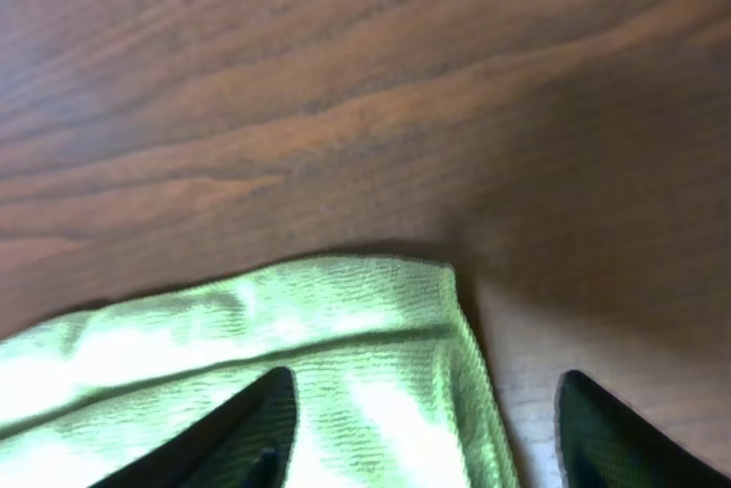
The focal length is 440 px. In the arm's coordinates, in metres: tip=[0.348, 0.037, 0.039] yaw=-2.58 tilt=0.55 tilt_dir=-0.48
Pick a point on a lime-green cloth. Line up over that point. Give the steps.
Lime-green cloth: pixel (117, 373)
Where the gripper would land: (452, 373)
Offset right in the image ≈ -0.129 m
Offset up in the image ≈ -0.012 m
Image right, in the arm's axes = (cos(yaw), sin(yaw)) = (cos(-2.58), sin(-2.58)) = (-0.846, -0.533)
Image up, in the arm's axes = (-sin(yaw), cos(yaw)) = (0.533, -0.846)
Move = offset right * image right + offset up * image up = -0.129 * (-0.846, -0.533) + (-0.012) * (0.533, -0.846) = (0.103, 0.079) m
Goal = tip + move = (0.348, 0.037) + (0.103, 0.079) = (0.451, 0.116) m
Distance to move = sqrt(0.103^2 + 0.079^2) = 0.130 m
Lined up before moving (within 0.02 m)? 0.130 >= 0.02, so no
